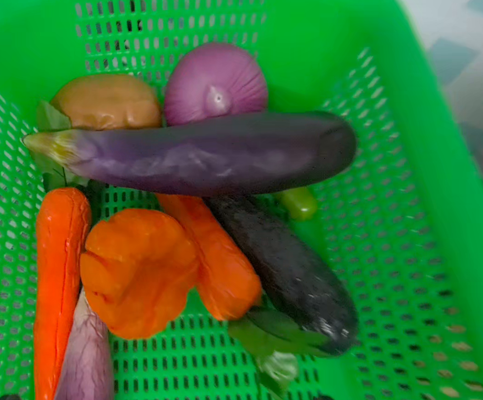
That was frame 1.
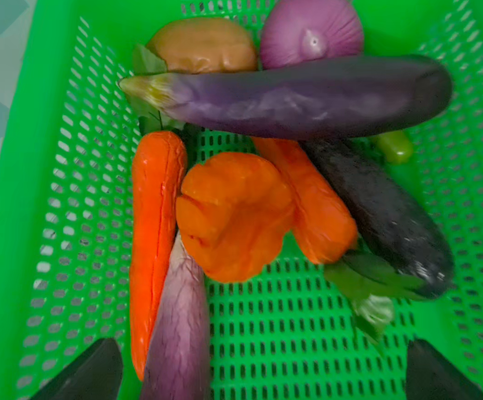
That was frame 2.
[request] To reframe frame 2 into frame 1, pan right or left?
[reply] Right
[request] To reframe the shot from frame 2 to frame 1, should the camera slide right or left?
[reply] Right
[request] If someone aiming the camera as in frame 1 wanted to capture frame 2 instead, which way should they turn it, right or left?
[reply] Left
